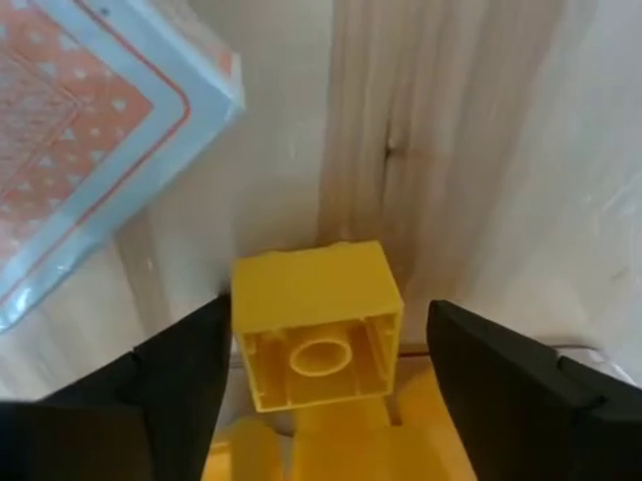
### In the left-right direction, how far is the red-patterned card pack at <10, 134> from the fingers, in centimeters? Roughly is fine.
5 cm left

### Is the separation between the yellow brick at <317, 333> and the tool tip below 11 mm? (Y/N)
N

